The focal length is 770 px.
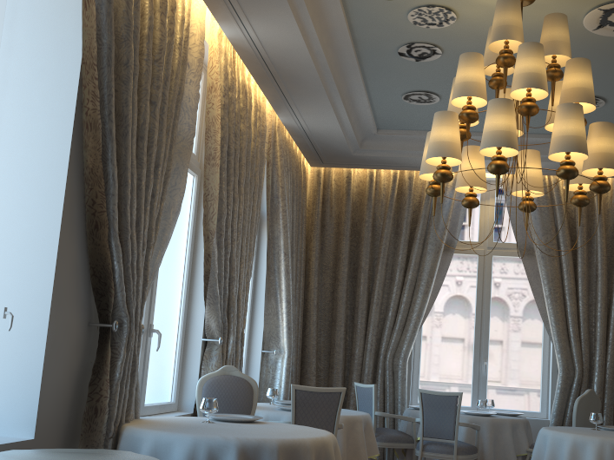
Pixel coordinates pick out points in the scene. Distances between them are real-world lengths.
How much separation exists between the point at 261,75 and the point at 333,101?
1.02 metres

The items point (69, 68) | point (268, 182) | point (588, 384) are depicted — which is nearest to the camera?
point (69, 68)

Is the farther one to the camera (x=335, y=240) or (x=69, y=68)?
(x=335, y=240)

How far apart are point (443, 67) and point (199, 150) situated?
2.56 metres

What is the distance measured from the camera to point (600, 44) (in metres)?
6.89

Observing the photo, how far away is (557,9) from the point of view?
631 centimetres

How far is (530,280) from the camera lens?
10.3 metres

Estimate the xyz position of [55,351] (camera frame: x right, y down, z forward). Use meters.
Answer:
(-1.46, 0.71, 4.54)

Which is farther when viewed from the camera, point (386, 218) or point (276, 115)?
point (386, 218)

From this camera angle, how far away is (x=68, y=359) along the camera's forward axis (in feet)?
15.4

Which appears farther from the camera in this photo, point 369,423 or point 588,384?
point 588,384

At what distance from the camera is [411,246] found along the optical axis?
1076cm

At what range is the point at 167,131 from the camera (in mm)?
5736

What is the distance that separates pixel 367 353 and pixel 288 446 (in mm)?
5767

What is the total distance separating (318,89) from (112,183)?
359cm

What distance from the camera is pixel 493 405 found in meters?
9.41

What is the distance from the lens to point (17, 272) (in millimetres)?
4544

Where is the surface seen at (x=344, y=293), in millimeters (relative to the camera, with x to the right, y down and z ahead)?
(515, 878, 10553)

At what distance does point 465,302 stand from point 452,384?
6.01ft

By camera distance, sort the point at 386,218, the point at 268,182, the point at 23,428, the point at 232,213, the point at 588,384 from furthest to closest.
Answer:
the point at 386,218 → the point at 588,384 → the point at 268,182 → the point at 232,213 → the point at 23,428

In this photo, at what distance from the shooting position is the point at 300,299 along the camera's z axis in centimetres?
1043

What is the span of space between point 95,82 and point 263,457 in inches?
95.6

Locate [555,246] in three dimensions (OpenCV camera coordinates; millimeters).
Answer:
(3332, 226, 10185)
